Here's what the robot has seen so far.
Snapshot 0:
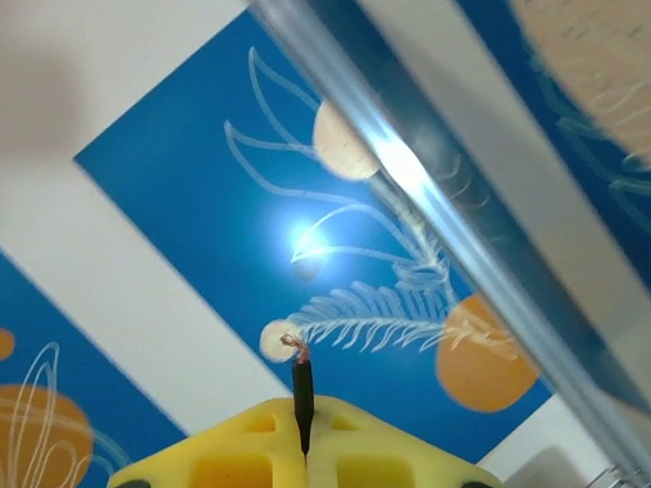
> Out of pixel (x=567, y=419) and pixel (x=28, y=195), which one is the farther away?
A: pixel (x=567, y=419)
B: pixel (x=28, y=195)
A
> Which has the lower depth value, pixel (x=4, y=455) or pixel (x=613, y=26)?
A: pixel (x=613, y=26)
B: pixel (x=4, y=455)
A
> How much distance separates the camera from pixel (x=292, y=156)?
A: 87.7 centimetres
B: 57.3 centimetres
B
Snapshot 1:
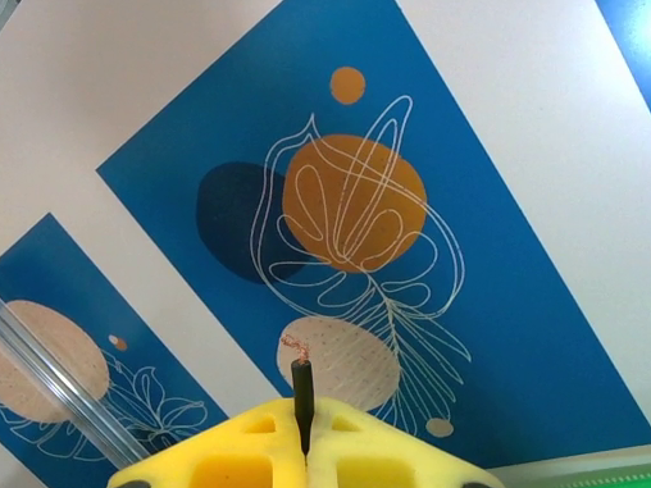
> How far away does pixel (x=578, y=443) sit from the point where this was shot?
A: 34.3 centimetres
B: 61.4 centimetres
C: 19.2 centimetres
B
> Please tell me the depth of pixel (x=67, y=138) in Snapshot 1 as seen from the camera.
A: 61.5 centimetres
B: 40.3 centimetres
A
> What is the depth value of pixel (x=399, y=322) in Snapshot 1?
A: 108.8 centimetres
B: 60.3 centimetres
B
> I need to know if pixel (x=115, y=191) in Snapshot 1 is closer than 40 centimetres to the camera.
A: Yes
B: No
B
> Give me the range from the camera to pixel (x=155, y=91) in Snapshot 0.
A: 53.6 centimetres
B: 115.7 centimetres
A
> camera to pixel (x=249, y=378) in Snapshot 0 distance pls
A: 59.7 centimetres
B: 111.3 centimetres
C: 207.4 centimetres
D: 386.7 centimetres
A
